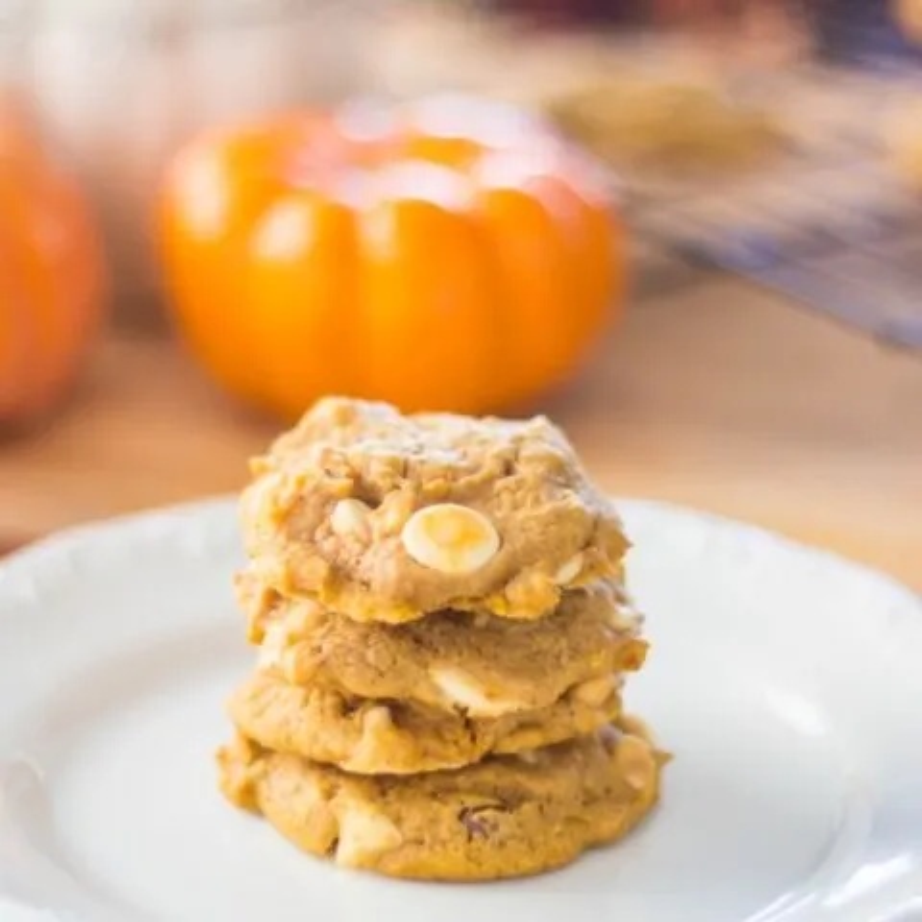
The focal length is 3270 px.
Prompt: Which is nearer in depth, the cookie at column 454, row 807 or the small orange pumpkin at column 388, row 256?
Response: The cookie sits closer.

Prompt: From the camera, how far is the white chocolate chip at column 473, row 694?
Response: I'd estimate 43.4 centimeters.

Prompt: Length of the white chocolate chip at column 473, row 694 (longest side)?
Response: 1.4 centimeters or so.

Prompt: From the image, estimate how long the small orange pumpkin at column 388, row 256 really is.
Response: Best guess, 8.6 centimeters.

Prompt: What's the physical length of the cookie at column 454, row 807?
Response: 5.7 centimeters end to end.

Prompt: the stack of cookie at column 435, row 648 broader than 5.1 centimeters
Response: yes

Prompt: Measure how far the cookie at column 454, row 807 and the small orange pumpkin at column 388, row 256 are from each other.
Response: approx 17.9 centimeters

